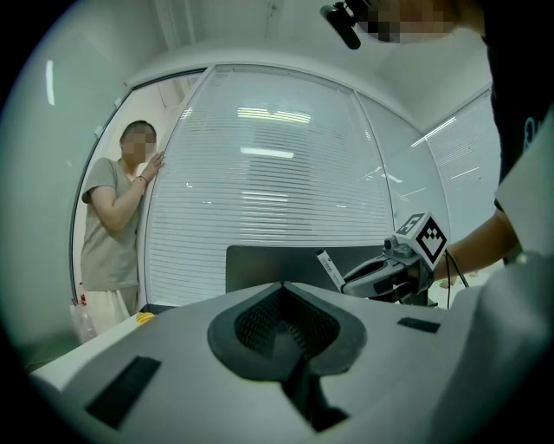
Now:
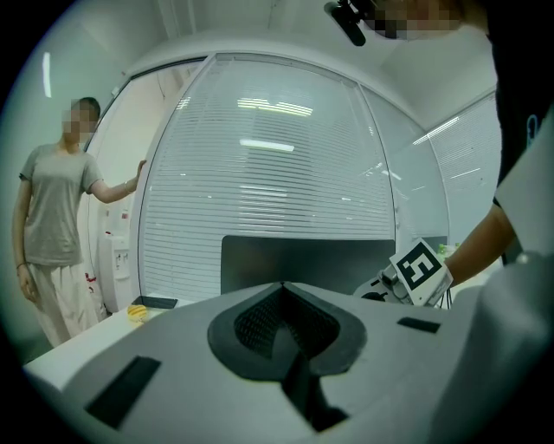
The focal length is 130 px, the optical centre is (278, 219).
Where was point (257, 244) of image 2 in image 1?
[260, 252]
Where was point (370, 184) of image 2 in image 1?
[370, 189]
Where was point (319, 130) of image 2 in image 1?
[318, 137]
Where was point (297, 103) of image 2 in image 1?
[295, 112]
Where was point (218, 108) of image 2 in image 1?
[219, 118]
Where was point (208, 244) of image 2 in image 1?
[212, 253]
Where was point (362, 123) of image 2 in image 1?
[360, 128]
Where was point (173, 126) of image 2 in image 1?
[175, 136]
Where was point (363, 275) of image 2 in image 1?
hidden
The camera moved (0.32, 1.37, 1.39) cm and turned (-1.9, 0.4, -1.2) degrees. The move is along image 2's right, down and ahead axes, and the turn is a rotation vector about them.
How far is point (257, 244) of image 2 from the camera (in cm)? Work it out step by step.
Match in image 1: (260, 252)
Lens distortion: small
With the camera's turn undone = (260, 252) rotated by (1.9, -0.4, 1.2) degrees = (259, 247)
Shift in y = 247 − 244 = 3 px, too small to triangulate
Depth by eye ≈ 42.4 cm
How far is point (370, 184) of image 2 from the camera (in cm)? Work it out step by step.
Match in image 1: (370, 189)
Lens distortion: too large to triangulate
Depth by eye ≈ 60.0 cm
